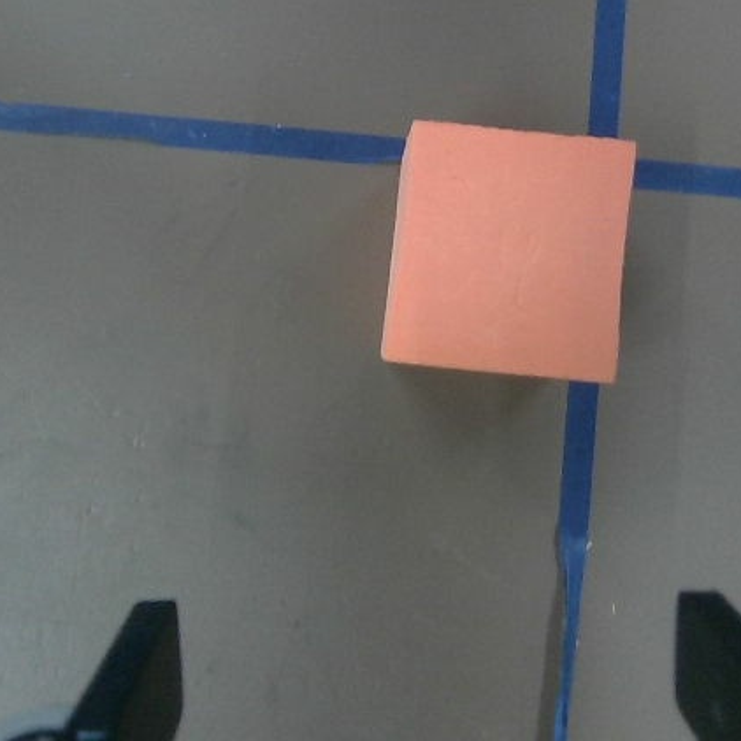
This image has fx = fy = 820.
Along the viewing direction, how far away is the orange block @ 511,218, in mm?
210 mm.
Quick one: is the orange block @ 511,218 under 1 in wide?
No.
